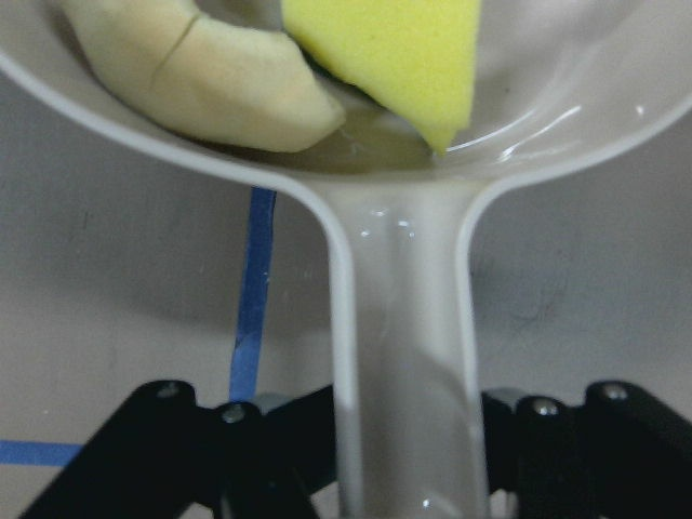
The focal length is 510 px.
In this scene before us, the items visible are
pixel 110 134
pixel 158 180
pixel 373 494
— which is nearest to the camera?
pixel 373 494

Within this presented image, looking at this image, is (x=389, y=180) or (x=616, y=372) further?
(x=616, y=372)

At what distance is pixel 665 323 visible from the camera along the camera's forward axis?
22.9 centimetres

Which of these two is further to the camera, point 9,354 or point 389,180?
point 9,354

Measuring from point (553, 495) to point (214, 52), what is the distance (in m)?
0.135

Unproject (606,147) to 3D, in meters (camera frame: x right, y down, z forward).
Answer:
(0.082, -0.036, 0.166)

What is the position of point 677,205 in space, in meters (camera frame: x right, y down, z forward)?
(0.140, -0.022, 0.219)

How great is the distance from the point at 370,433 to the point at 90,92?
0.391 ft

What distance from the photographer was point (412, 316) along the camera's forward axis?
12.6cm

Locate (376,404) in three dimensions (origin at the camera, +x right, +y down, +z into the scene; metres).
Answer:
(0.005, 0.035, 0.121)

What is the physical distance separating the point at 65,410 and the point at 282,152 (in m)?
0.129

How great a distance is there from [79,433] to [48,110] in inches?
4.75

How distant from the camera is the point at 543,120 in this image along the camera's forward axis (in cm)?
19.1

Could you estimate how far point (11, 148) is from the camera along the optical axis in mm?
174

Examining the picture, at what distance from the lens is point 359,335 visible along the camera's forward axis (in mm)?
124

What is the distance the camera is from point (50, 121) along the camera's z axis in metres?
0.174

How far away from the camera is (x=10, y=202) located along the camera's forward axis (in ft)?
0.580

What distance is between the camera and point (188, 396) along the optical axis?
10.8 cm

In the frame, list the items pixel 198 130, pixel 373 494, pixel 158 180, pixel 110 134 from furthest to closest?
pixel 158 180 → pixel 198 130 → pixel 110 134 → pixel 373 494

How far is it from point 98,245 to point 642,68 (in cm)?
20.3

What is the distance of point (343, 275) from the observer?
0.404ft

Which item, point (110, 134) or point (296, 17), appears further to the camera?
point (296, 17)
